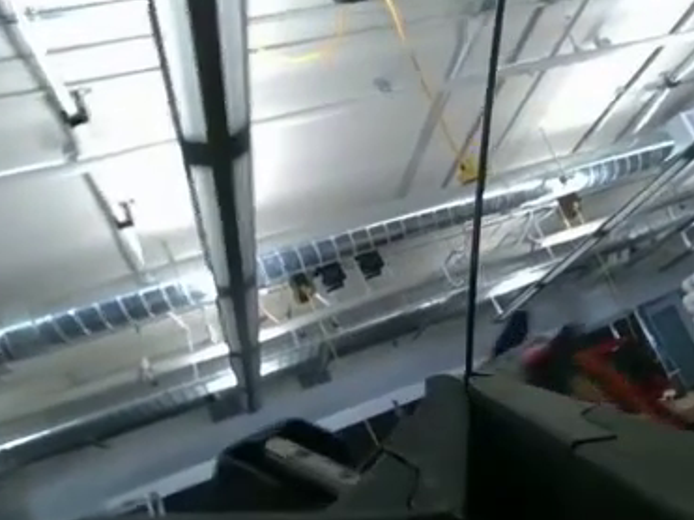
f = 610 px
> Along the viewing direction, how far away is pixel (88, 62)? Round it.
2.6 meters or so.
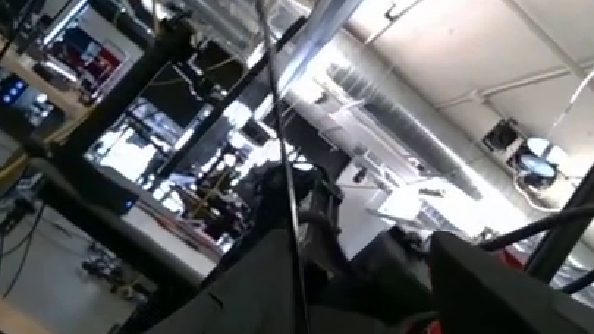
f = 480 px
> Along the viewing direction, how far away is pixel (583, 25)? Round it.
2.5 meters or so.
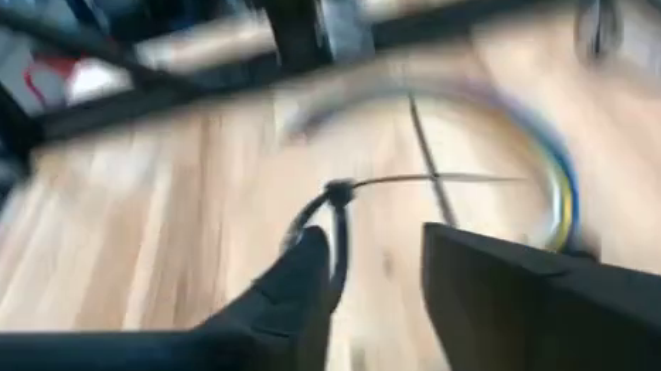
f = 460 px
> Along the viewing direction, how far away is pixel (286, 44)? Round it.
0.5 meters or so.
